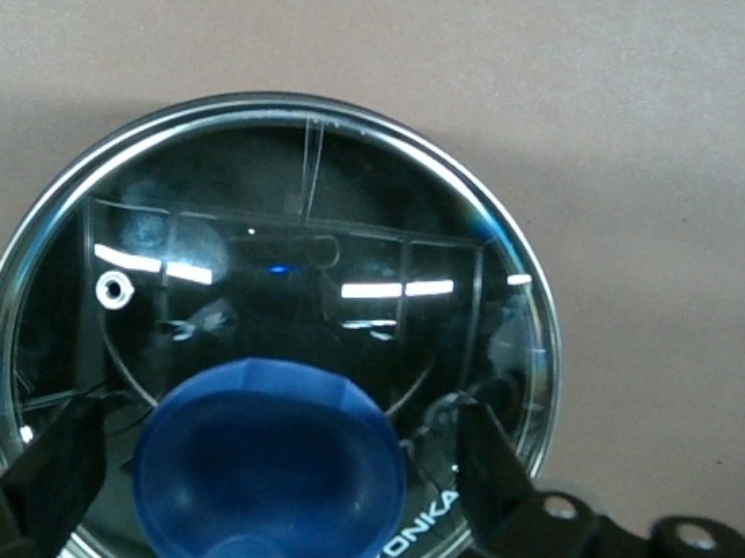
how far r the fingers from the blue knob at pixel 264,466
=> 0.025 m.
